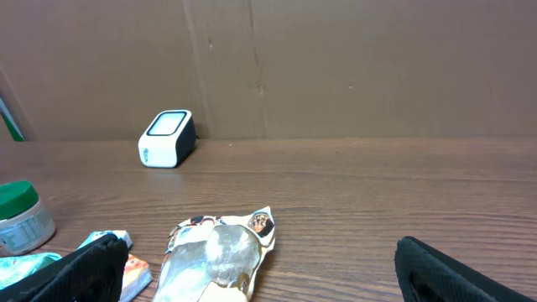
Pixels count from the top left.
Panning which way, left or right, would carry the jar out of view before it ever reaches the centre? Right
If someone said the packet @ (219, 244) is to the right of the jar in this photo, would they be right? Yes
